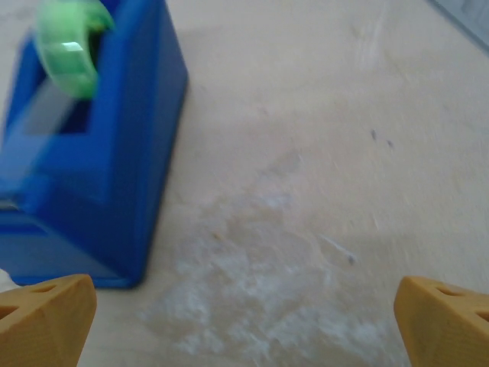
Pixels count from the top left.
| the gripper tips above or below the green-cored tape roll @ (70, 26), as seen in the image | below |
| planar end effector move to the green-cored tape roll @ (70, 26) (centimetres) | left by 7.3, up by 7.7 |
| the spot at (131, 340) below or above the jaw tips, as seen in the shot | below |
